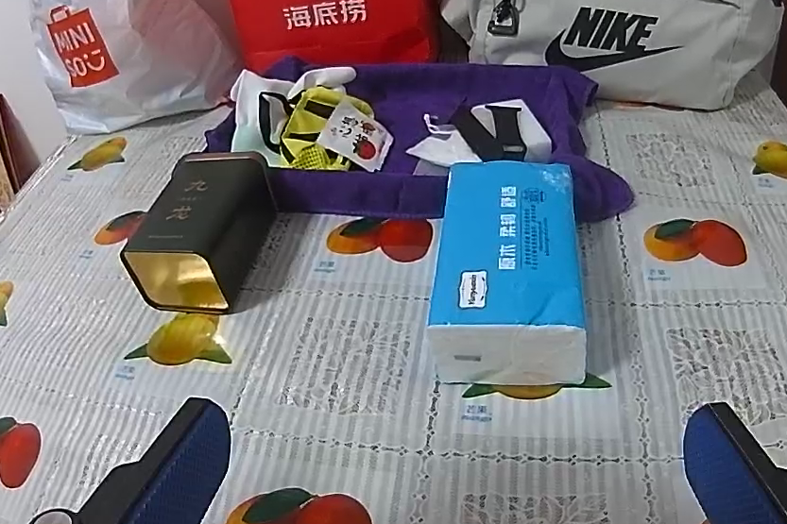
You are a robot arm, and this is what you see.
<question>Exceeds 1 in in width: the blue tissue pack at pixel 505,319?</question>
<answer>yes</answer>
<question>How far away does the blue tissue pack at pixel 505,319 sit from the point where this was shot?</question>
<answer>31.1 cm</answer>
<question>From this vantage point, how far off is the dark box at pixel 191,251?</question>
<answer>36.0 cm</answer>
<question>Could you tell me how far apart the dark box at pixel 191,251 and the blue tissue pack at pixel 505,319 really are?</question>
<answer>21.3 cm</answer>
